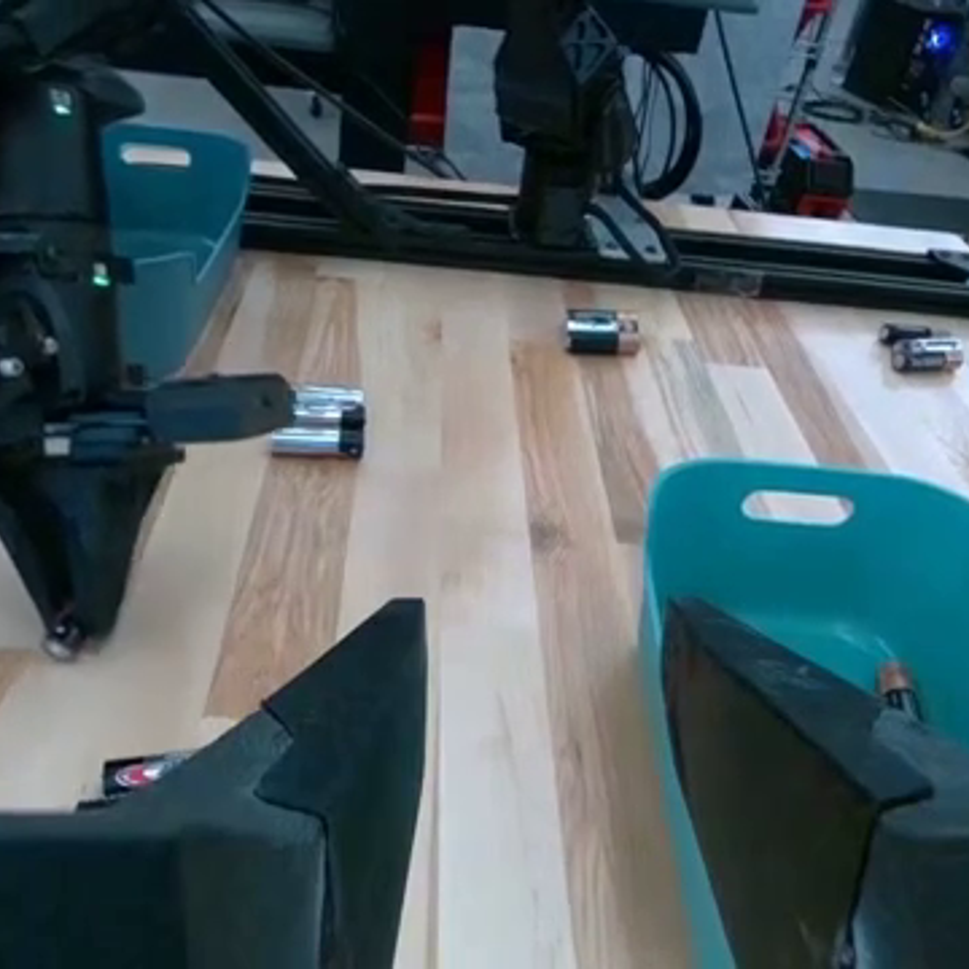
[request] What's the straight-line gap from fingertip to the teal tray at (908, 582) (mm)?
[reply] 324 mm
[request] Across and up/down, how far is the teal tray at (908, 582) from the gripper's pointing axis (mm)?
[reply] right 184 mm, then down 114 mm
